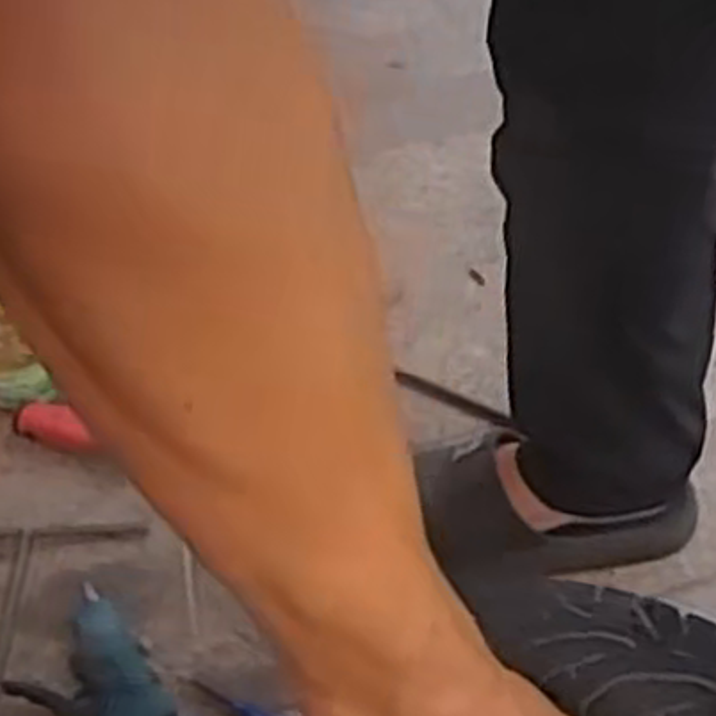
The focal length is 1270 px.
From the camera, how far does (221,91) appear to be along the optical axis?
25.1 cm

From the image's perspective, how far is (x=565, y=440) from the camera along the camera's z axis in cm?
75.4

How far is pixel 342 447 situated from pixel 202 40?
91 millimetres

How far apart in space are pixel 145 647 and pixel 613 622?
473 millimetres

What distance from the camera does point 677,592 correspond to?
857mm

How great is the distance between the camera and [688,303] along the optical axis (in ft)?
2.507

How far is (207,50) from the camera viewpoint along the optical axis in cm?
24.8

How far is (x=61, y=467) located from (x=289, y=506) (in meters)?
0.732

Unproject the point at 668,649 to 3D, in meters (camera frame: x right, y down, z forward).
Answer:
(0.106, 0.099, 0.420)

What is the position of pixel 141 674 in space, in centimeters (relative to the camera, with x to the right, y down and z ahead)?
(-14.3, 20.9, 82.5)

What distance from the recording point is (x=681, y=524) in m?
0.891

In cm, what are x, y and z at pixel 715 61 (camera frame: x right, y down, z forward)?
(17.4, -14.2, 63.5)

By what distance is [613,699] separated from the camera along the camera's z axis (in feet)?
1.348

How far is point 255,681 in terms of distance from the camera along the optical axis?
82.6 centimetres

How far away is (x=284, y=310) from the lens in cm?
26.6
